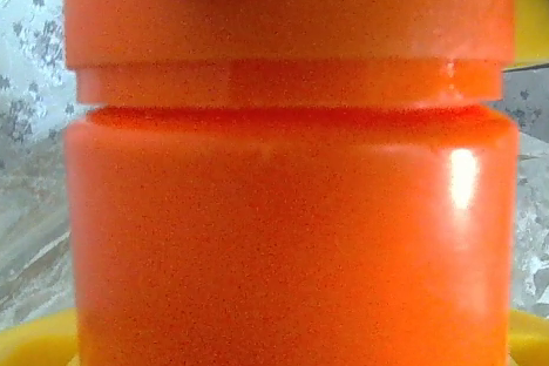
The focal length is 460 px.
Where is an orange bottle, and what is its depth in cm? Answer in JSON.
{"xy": [291, 174], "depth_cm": 4.4}
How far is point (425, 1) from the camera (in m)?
0.044
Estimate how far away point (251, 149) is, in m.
0.044
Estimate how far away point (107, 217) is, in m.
0.049
